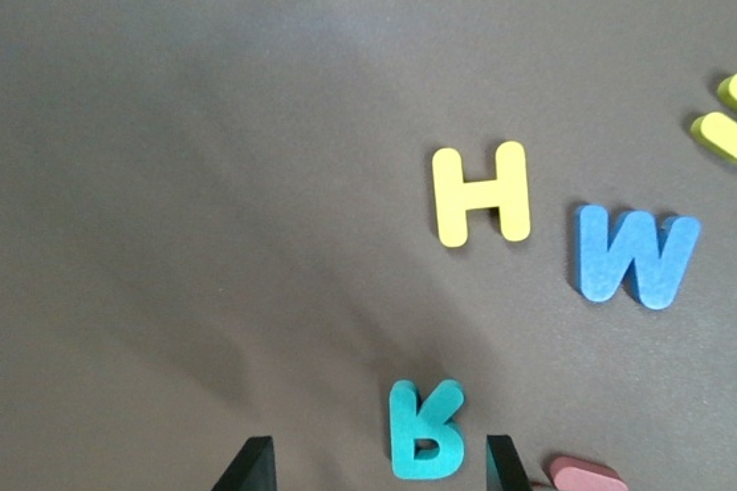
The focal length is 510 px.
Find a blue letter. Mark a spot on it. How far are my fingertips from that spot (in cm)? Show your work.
Where the fingertips would meet: pixel (379, 454), depth ≈ 16.4 cm
Blue letter: pixel (656, 258), depth ≈ 16.5 cm
Forward = object depth − fingertip depth = 16.5 − 16.4 = 0.1 cm
Right of the fingertips ≈ 8.9 cm
Down from the fingertips ≈ -6.3 cm
Distance = √(forward² + right² + down²) = √(0.1² + 8.9² + (-6.3)²) = 10.9 cm
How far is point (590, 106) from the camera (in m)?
0.167
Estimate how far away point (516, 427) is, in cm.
18.2
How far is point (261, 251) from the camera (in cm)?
17.9
